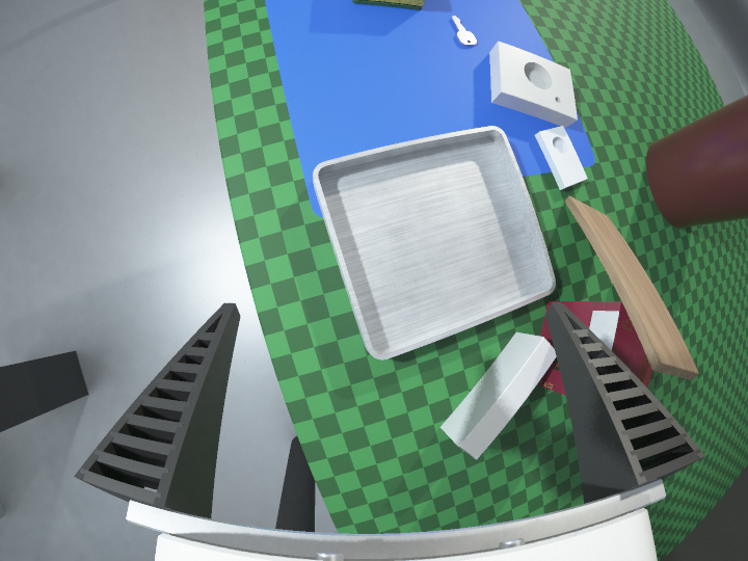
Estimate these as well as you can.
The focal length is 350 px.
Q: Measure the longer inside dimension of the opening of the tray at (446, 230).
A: around 16.3 cm
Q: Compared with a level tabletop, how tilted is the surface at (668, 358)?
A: around 42 deg
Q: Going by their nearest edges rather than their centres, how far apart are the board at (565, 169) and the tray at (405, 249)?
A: around 5.1 cm
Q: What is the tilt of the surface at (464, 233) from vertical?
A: around 90 deg
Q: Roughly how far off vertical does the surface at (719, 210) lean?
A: around 2 deg
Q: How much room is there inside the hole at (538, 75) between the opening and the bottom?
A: around 1.2 cm
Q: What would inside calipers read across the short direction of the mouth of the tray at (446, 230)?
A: around 14.7 cm
